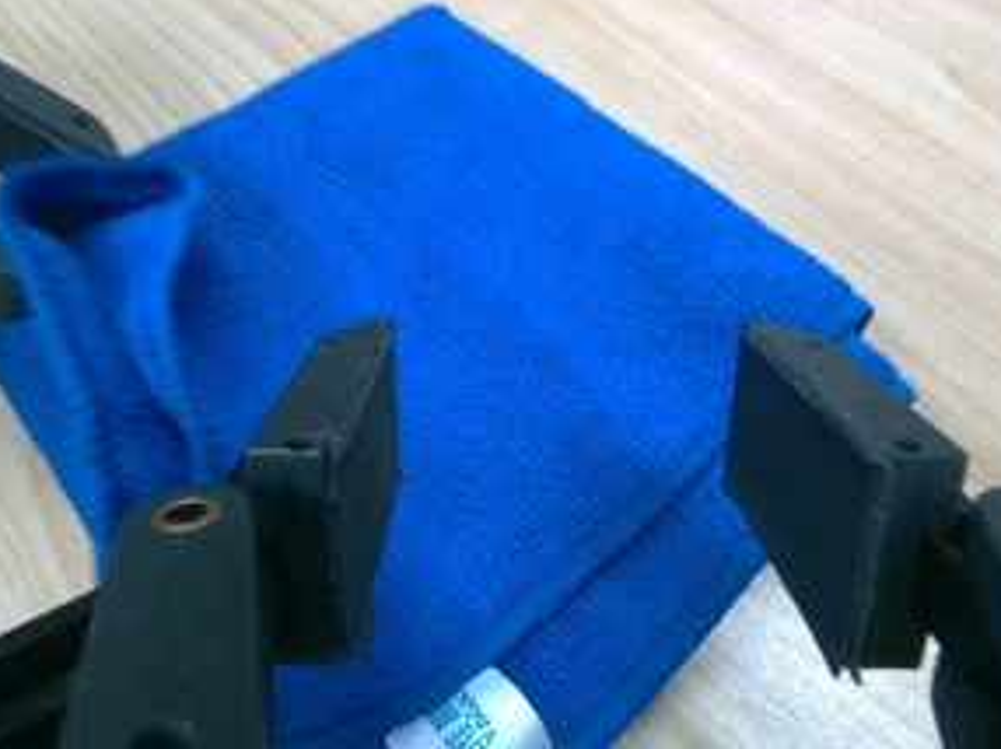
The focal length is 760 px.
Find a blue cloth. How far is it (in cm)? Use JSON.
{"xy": [421, 194], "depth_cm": 17.2}
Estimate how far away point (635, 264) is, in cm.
15.6
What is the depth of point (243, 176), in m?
0.172
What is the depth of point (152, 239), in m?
0.146
